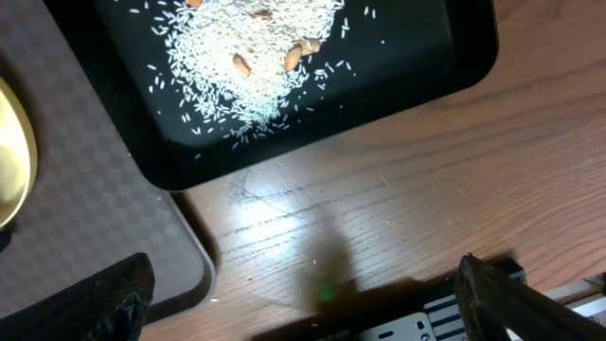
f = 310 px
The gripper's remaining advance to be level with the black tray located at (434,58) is 19.2 centimeters.
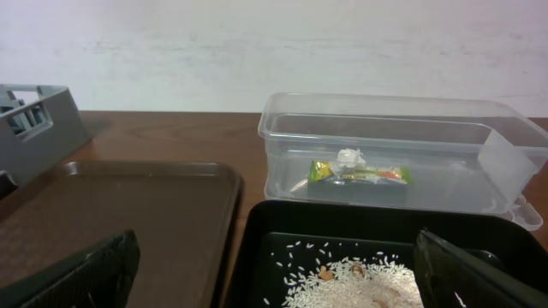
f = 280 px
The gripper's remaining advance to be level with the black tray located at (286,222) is 18.1 centimeters.
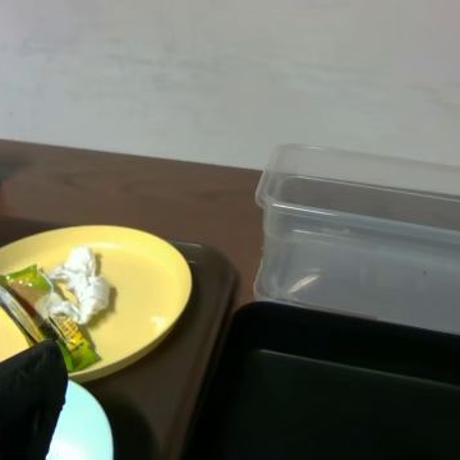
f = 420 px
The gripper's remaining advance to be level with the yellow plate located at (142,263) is 26.4 centimeters.
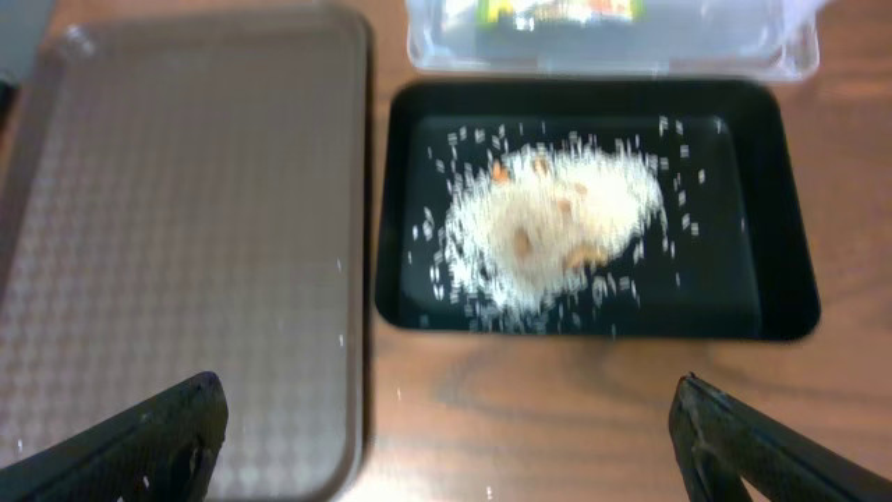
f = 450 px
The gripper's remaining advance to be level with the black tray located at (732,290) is 20.3 centimeters.
